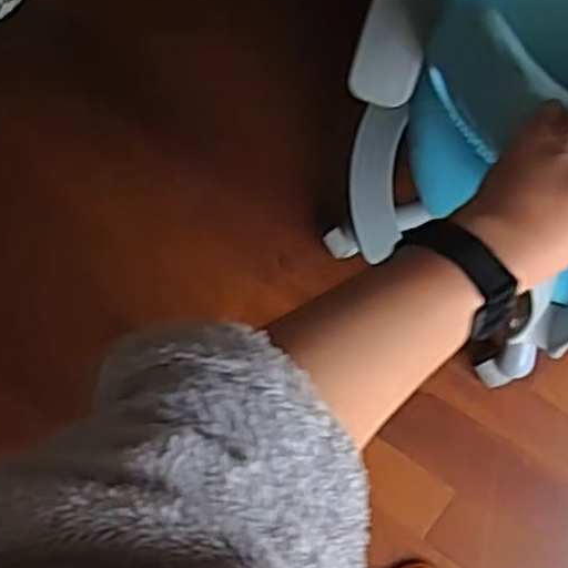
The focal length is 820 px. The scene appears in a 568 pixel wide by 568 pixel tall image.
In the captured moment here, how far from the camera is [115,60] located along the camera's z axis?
1.358 m

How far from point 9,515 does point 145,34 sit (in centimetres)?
123.1

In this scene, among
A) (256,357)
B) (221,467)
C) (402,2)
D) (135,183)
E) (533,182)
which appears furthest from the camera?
(135,183)

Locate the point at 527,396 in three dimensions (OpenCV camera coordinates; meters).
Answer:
(0.363, 0.171, 1.278)

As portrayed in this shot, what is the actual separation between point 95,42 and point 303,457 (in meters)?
1.200

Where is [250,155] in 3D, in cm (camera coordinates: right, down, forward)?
(-5.8, -21.1, 135.9)

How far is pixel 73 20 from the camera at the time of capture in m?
1.341

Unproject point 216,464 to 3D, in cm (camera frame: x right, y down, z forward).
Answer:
(-2.2, 6.0, 26.9)

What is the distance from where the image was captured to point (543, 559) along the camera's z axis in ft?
4.255

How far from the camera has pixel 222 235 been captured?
52.87 inches

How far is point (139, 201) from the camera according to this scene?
4.446ft

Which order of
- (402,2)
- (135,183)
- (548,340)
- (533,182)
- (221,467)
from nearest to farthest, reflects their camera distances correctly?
(221,467)
(533,182)
(402,2)
(548,340)
(135,183)

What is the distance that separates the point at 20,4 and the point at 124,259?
446 millimetres

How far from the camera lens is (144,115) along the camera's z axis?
4.465 ft

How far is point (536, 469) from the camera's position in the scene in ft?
4.243

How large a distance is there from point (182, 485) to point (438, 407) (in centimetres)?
104.3

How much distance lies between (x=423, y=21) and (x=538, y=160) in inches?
11.84

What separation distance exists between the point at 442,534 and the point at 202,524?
1.119 metres

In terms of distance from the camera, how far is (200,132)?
136.3 centimetres

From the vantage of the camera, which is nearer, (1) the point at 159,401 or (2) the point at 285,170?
(1) the point at 159,401

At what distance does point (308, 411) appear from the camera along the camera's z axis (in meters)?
0.302

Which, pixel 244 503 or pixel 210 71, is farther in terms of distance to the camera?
pixel 210 71

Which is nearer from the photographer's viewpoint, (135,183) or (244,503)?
(244,503)
